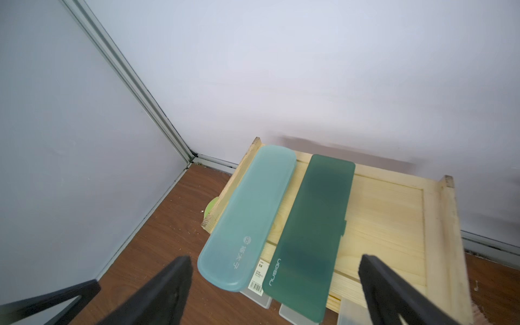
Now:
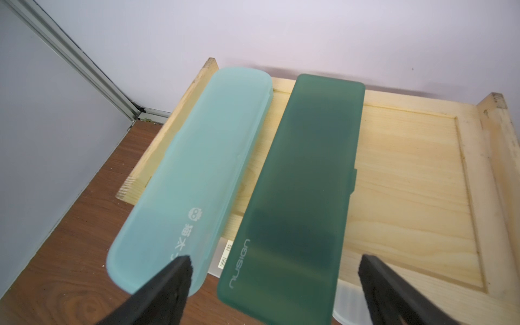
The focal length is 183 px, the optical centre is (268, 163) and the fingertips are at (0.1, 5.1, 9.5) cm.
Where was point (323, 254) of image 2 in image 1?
[322, 272]
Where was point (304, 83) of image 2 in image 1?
[316, 159]
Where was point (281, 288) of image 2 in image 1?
[297, 289]
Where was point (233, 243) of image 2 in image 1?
[270, 261]
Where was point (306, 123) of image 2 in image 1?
[317, 188]
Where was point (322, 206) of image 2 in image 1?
[323, 243]
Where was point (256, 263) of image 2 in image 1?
[284, 273]
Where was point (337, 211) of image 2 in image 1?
[332, 246]
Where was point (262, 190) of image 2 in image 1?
[288, 229]
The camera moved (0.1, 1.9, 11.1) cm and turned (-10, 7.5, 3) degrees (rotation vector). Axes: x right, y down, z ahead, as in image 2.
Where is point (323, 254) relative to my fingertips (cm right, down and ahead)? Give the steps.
In image 1: (322, 272)
Lens distortion: small, but non-square pixels can throw off triangulation
Estimated depth ≈ 11.9 cm
Right of the camera ≈ 3.6 cm
Down from the camera ≈ 5.5 cm
Offset = (right, down, depth) − fingertips = (3.6, 5.5, 11.9) − (0.1, 5.1, 9.5) = (3.5, 0.4, 2.4) cm
Is that point where the fingertips would close? no
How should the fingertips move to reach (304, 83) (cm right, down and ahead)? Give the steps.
In image 1: (316, 159)
Lens distortion: small, but non-square pixels can throw off triangulation
Estimated depth ≈ 20.4 cm
Right of the camera ≈ 4.1 cm
Down from the camera ≈ -8.3 cm
Offset = (right, down, depth) − fingertips = (4.1, -8.3, 20.4) − (0.1, 5.1, 9.5) = (4.0, -13.4, 10.9) cm
Is that point where the fingertips would close? no
